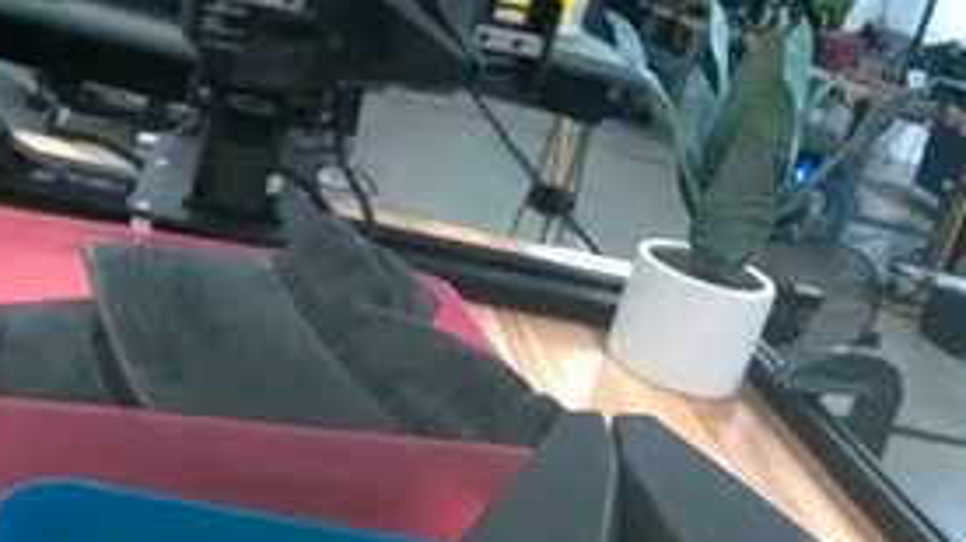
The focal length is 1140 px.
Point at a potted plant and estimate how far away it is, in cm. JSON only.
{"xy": [701, 295], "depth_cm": 71.3}
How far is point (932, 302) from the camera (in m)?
3.743
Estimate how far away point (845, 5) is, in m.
4.657
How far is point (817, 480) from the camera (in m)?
0.653
